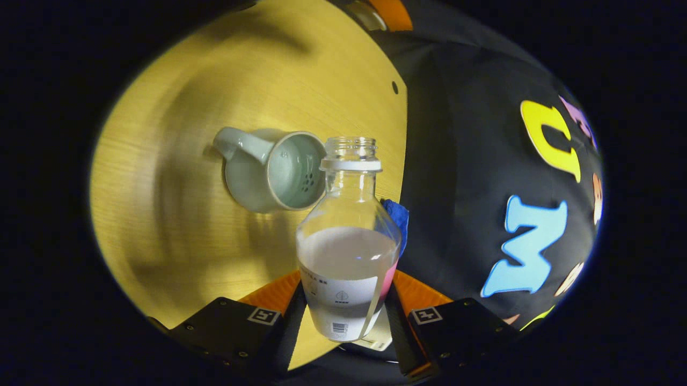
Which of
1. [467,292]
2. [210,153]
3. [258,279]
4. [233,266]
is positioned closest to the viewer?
[210,153]

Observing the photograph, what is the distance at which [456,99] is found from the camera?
387mm

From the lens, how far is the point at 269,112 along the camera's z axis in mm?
174

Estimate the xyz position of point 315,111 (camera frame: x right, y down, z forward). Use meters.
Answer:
(-0.045, -0.150, 0.229)

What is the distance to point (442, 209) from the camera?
41.8 cm

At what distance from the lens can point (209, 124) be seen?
121mm

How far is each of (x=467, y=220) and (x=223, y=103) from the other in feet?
1.834

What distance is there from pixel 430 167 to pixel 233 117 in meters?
0.485

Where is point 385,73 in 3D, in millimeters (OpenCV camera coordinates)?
(123, -430, 379)

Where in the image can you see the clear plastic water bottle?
[348, 257]

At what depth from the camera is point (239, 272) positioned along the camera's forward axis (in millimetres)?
163

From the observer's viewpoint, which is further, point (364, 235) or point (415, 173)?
point (415, 173)

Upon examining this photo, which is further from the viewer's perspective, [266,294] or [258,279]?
[258,279]

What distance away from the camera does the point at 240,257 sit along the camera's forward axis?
0.165 metres

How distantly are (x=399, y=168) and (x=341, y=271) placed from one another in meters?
0.448

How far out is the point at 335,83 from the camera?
24.7 centimetres

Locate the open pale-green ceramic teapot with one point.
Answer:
(279, 171)

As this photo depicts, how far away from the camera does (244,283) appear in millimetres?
166

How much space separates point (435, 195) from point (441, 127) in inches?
9.71
